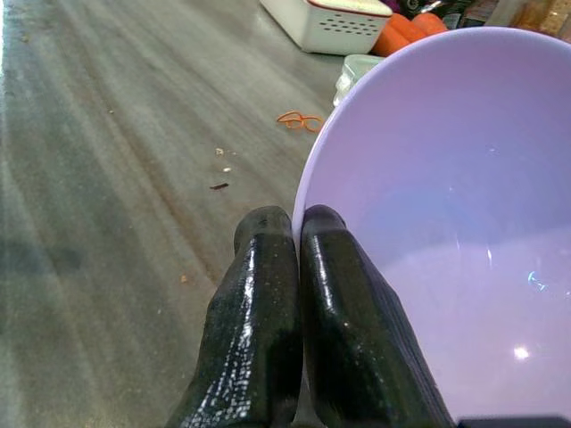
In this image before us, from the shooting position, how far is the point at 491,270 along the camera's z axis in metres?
0.139

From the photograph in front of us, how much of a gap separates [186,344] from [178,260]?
0.131 feet

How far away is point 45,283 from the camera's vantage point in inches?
5.66

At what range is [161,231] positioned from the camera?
0.569 ft

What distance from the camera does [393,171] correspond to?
126 millimetres

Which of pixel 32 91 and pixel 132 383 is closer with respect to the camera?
pixel 132 383

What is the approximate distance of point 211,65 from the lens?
330mm

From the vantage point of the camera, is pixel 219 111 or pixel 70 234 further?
pixel 219 111

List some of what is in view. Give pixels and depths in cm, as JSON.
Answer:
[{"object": "bowl", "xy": [445, 223], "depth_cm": 13.8}]

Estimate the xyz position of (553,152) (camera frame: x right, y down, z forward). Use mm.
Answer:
(96, -20, 130)

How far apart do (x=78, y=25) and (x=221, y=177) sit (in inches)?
10.05

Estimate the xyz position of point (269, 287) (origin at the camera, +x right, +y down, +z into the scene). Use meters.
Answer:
(-0.003, 0.014, 0.063)

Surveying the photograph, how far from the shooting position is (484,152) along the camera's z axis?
0.133 metres

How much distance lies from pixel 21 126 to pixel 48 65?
0.276ft

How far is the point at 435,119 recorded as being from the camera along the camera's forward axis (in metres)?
0.123

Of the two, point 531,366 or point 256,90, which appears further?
point 256,90

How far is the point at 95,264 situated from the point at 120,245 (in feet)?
0.044

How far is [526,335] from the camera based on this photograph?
133 mm
